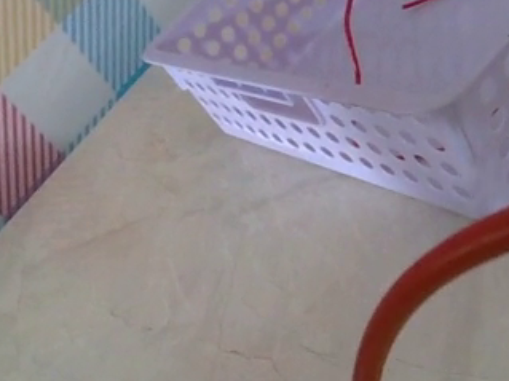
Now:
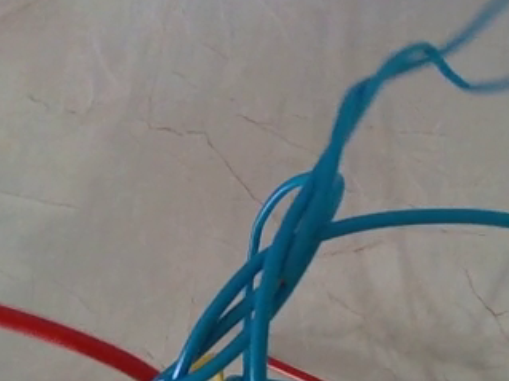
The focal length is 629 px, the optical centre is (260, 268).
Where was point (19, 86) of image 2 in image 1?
[101, 302]
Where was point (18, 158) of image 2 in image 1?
[95, 366]
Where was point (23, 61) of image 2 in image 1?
[105, 280]
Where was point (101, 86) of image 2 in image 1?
[177, 309]
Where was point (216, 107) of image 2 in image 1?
[281, 337]
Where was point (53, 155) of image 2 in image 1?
[129, 366]
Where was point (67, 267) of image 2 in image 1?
out of view
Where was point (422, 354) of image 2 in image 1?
out of view
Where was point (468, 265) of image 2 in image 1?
out of view
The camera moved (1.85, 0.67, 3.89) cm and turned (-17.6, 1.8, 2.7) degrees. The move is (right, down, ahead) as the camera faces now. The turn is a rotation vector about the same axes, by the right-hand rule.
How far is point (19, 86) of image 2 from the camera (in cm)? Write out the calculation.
In image 1: (101, 302)
Lens distortion: small
Without the rotation = (101, 302) rotated by (17.6, -1.8, -2.7) degrees = (72, 113)
Parallax in x = 72 − 19 = 53 px
Pixels from centre = 72 − 260 = -188 px
Depth = (focal length × move right − pixels from centre × move ahead) / parallax = (629 × 1.85 − (-188) × 3.89) / 53 = (1163.65 − (-731.32)) / 53 = 1894.97 / 53 = 35.8 cm
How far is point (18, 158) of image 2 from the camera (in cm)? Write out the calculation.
In image 1: (95, 366)
Lens distortion: small
Without the rotation = (95, 366) rotated by (17.6, -1.8, -2.7) degrees = (74, 180)
Parallax in x = 74 − 18 = 56 px
Pixels from centre = 74 − 260 = -186 px
Depth = (focal length × move right − pixels from centre × move ahead) / parallax = (629 × 1.85 − (-186) × 3.89) / 56 = (1163.65 − (-723.54)) / 56 = 1887.19 / 56 = 33.7 cm
